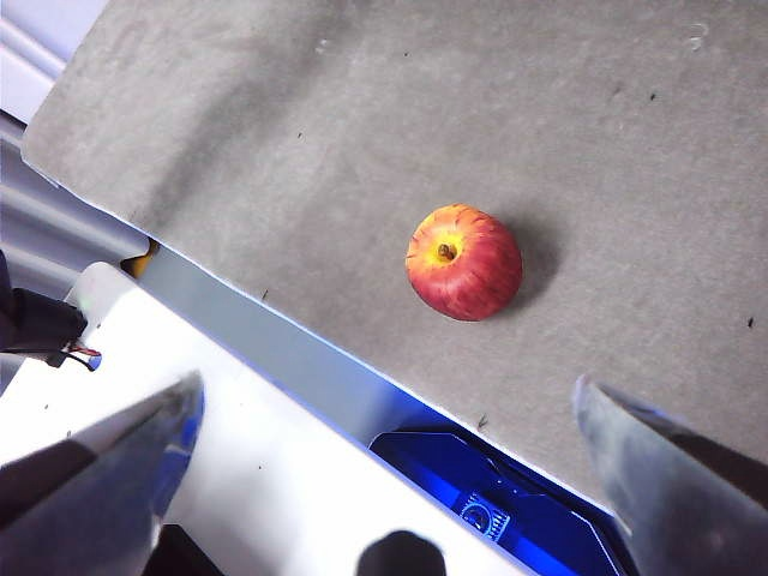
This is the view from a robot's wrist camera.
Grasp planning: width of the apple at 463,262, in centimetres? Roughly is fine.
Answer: 7
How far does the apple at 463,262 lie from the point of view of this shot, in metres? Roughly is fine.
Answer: 0.32
